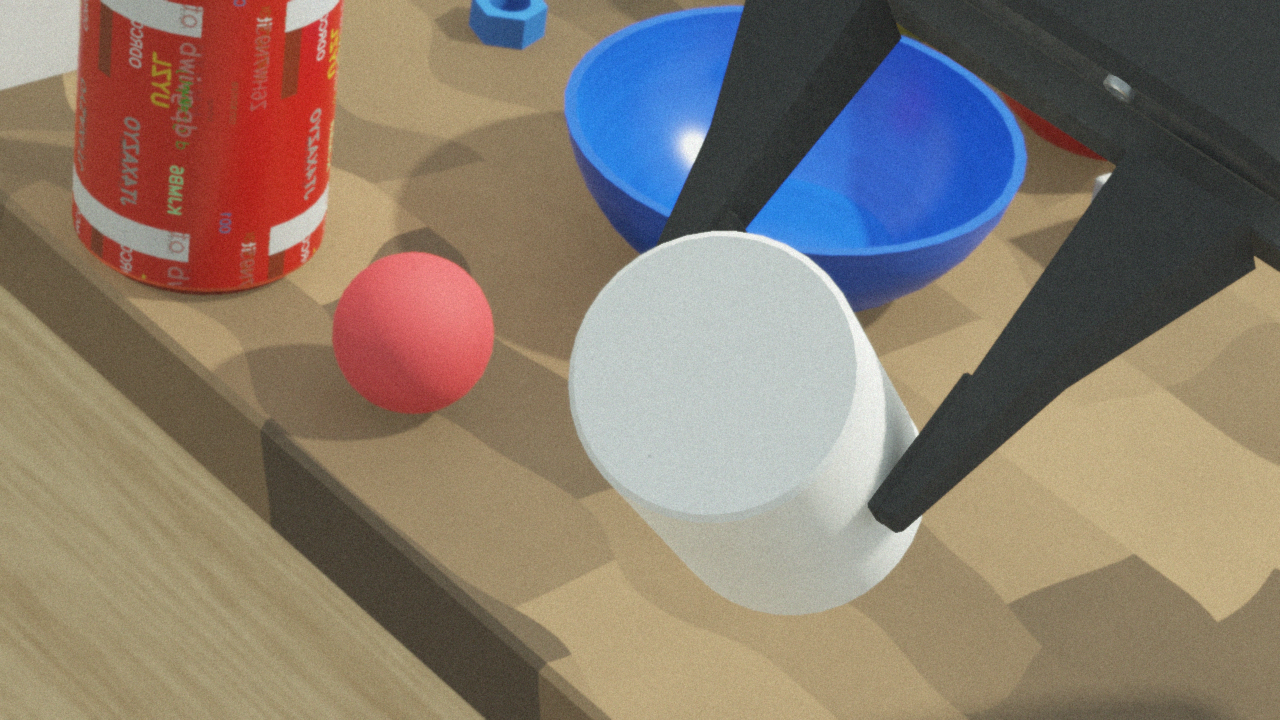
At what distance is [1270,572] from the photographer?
2.976 ft

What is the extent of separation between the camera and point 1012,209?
103.0 centimetres

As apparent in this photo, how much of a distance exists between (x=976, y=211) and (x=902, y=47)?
59mm

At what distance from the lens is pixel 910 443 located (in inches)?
21.83

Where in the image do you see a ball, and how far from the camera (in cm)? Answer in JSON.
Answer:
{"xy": [412, 333], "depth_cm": 89.2}

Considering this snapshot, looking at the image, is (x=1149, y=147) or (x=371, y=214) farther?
(x=371, y=214)

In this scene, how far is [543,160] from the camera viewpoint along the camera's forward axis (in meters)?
1.022

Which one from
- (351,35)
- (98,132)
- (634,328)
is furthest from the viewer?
(351,35)

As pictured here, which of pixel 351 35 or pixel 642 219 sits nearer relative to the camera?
pixel 642 219

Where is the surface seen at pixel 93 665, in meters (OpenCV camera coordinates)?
(-0.294, 0.164, 1.987)

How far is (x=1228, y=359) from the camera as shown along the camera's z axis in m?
0.982

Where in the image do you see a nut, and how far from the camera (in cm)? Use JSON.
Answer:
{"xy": [508, 22], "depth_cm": 106.4}

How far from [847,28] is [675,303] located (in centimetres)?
5.8

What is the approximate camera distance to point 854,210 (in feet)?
3.319

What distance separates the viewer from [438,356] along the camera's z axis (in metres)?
0.894

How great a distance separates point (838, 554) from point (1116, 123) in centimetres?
7.5

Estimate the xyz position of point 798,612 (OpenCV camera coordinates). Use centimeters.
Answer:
(2.4, 3.9, 56.9)

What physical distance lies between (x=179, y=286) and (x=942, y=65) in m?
0.220

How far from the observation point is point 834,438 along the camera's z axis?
50.6cm
